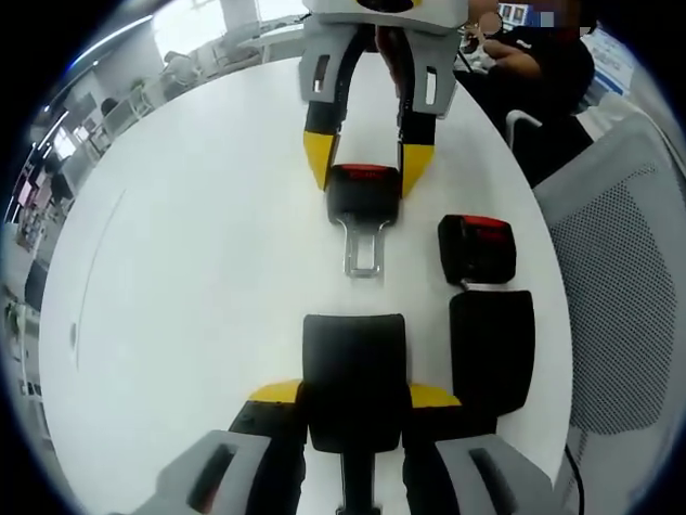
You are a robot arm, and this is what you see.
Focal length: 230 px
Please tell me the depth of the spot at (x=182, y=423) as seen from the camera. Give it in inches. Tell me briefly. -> Roughly 4.0 in from the viewpoint.
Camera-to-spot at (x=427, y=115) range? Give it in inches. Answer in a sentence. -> It's roughly 4.9 in from the lens.
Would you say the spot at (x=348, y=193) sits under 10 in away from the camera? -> yes
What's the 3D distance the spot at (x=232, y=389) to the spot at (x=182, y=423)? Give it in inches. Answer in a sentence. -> I'd say 2.3 in.
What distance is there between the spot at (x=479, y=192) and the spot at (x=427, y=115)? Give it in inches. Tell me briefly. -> About 3.6 in apart.
